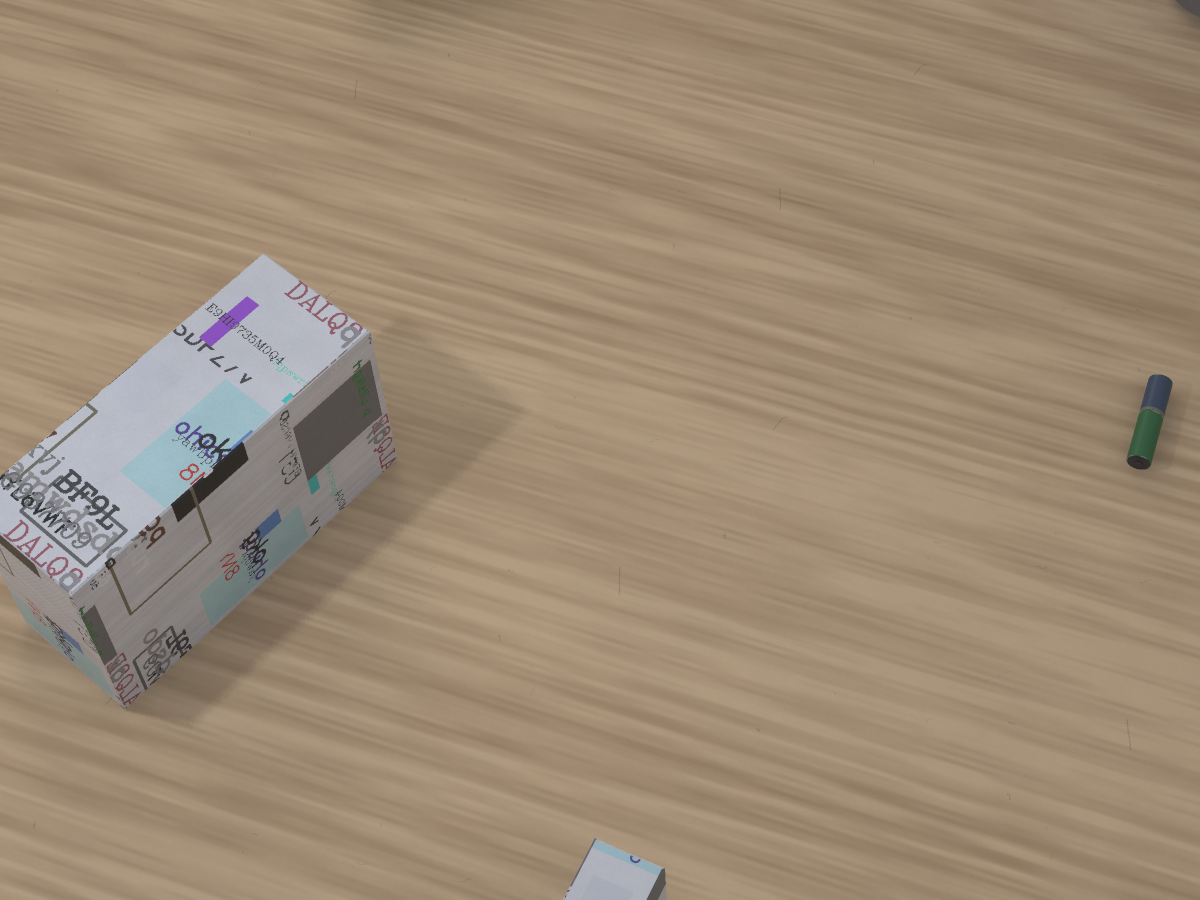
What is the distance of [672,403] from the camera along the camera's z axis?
1.025 metres

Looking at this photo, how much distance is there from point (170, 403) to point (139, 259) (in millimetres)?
181

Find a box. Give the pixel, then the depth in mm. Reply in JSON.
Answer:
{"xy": [193, 478], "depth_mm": 902}

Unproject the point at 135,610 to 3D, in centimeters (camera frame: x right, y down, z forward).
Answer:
(-18.1, 6.3, 91.8)

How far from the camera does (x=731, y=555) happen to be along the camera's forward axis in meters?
0.982

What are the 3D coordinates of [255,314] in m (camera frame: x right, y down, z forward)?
(-0.138, -0.054, 0.943)

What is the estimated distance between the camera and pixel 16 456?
1025 mm

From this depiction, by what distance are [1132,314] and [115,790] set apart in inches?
18.97

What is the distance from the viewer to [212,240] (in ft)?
3.564

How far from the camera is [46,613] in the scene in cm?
93.3

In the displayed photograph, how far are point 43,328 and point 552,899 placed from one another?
1.191 ft

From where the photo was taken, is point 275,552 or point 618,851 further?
point 275,552

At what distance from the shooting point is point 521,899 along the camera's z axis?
90.3 cm

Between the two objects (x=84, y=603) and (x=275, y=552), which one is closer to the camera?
(x=84, y=603)

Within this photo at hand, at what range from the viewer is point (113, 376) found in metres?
1.047

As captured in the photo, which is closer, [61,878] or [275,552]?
[61,878]

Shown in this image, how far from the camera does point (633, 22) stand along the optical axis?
1.149 metres

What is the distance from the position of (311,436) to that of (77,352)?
164mm
